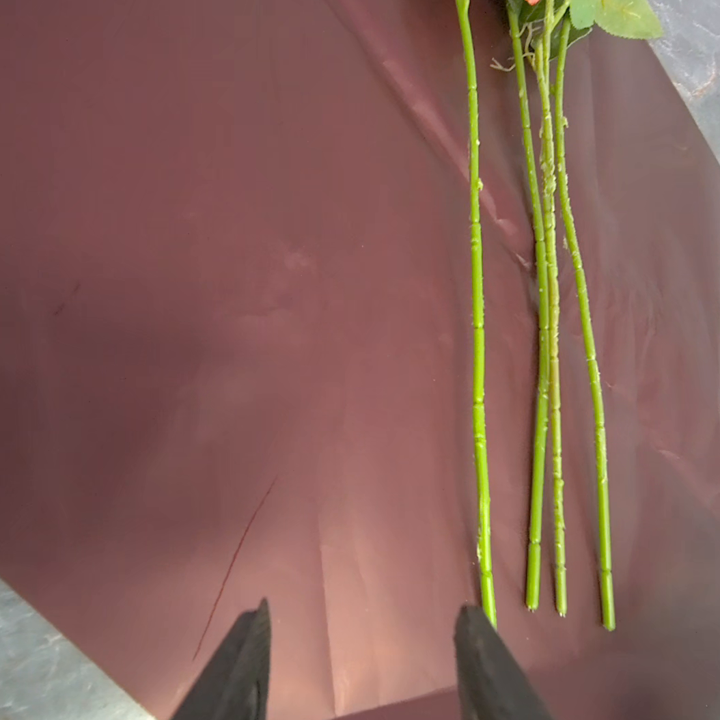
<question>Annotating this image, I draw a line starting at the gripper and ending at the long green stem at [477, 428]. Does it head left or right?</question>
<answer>right</answer>
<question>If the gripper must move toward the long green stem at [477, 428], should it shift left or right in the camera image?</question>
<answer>right</answer>
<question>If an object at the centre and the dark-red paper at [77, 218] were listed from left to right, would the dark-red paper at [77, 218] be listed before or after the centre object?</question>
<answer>before</answer>
